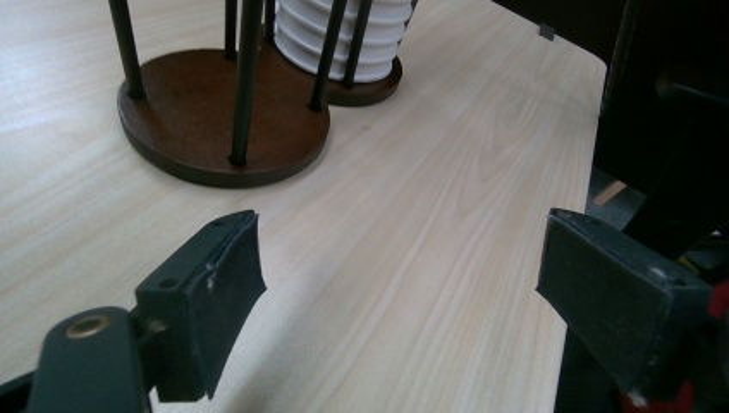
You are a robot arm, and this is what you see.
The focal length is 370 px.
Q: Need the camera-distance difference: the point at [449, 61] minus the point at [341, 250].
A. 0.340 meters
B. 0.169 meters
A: B. 0.169 meters
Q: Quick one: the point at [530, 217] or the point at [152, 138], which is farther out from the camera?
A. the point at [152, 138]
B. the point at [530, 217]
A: B. the point at [530, 217]
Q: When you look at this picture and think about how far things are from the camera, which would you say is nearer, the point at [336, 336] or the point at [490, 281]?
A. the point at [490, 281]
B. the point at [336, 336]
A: B. the point at [336, 336]
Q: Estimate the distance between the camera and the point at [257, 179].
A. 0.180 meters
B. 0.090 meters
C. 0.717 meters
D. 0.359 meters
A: A. 0.180 meters
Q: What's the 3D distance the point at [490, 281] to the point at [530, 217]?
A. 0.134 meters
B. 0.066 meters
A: B. 0.066 meters
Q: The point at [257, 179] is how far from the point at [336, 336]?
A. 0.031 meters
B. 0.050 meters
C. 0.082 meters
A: C. 0.082 meters
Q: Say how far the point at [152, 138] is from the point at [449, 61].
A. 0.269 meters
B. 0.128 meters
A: A. 0.269 meters
